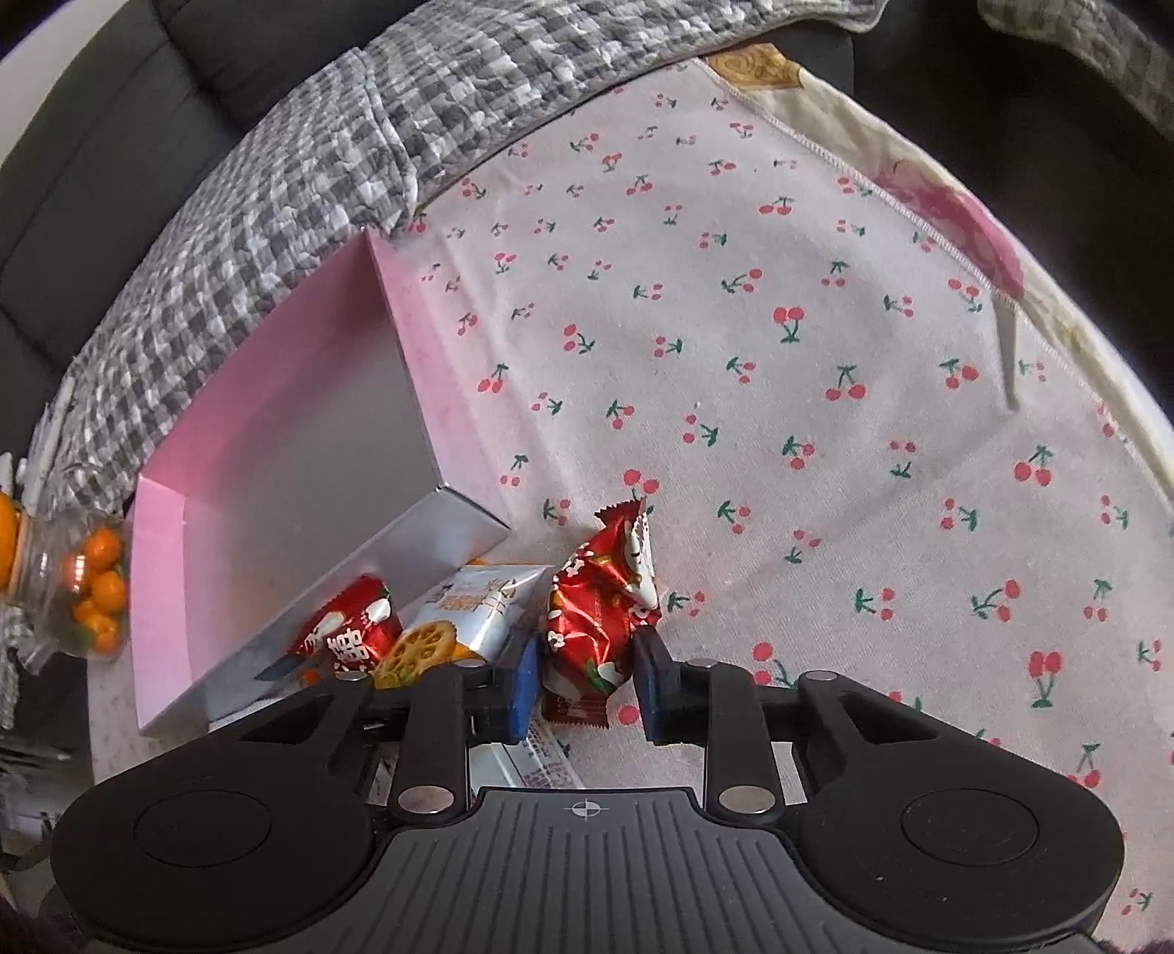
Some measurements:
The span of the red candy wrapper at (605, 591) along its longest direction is 5.7 centimetres.
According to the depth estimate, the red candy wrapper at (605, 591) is 13.3 centimetres from the camera.
